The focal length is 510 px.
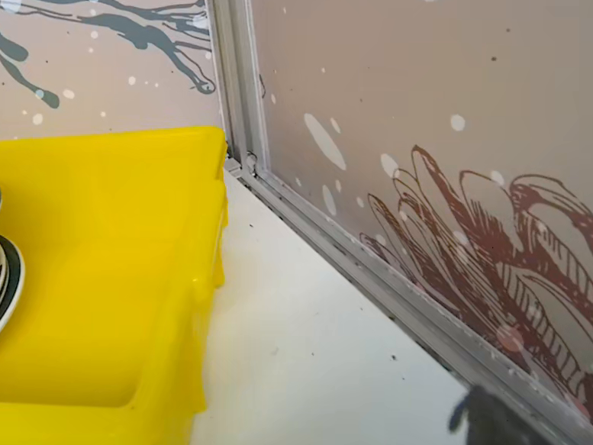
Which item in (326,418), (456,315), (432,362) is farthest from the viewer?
(456,315)

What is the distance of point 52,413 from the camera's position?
19.8 centimetres

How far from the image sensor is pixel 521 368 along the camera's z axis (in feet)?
1.286

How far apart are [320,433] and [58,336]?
0.620 feet

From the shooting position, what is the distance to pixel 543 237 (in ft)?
1.070

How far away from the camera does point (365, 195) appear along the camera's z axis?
18.13 inches

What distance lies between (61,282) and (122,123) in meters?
0.199

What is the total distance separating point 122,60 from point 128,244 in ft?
0.650

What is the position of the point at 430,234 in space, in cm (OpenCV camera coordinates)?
(9.5, 0.5, 41.2)

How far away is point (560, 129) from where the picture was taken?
28.4cm

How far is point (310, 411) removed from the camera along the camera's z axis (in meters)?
0.318

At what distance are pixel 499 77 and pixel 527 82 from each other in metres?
0.016

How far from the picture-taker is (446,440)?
30.6 centimetres

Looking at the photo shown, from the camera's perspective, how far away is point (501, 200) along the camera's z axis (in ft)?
1.110

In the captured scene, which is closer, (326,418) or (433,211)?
(326,418)

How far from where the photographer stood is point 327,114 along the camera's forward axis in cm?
46.0

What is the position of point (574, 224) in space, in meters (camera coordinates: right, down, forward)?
(0.142, -0.003, 0.305)

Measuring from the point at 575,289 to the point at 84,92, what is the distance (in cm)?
43.9

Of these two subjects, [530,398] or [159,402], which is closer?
[159,402]

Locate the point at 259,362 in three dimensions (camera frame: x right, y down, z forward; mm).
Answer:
(-27, 80, 344)

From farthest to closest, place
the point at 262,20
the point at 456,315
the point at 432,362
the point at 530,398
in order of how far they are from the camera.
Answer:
the point at 262,20
the point at 456,315
the point at 530,398
the point at 432,362

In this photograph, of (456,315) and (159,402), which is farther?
(456,315)

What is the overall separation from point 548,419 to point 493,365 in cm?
4.1
